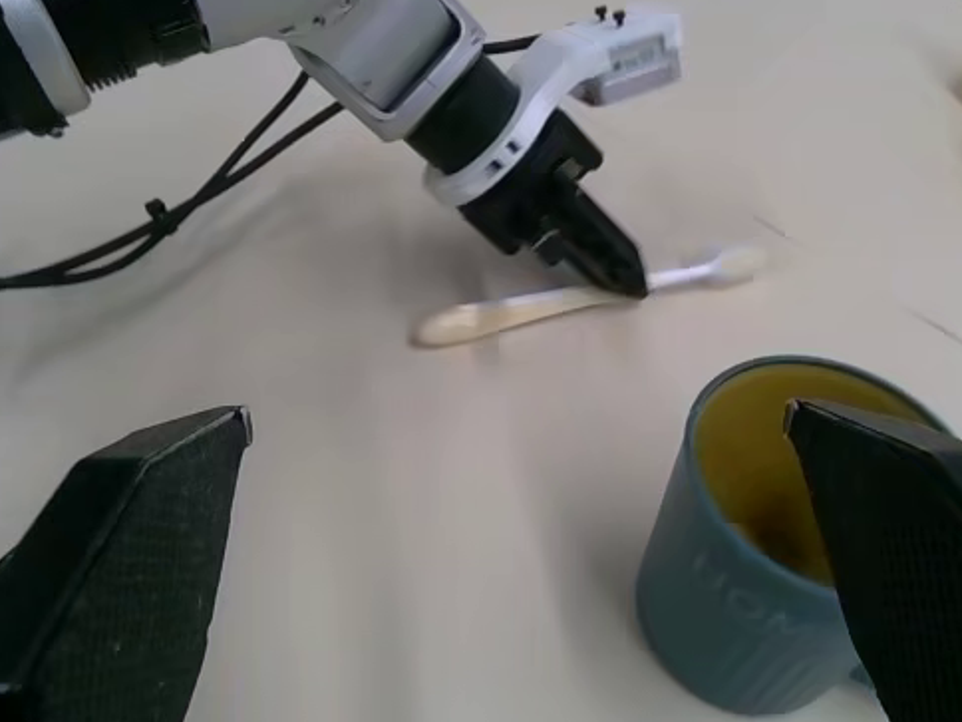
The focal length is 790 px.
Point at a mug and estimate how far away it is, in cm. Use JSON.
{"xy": [740, 617], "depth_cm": 20.2}
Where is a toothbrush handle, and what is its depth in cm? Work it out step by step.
Pixel: (466, 323)
Opposite edges: (413, 336), (596, 289)
Size in the image = √((596 - 413)² + (336 - 289)²) = 189 px
True size ≈ 8.8 cm
Depth = focal length · true size / size in the image = 790 · 8.8 / 189 = 36.8 cm
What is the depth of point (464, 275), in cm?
39.0
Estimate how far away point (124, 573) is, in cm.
6.7
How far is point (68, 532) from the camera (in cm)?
6.7
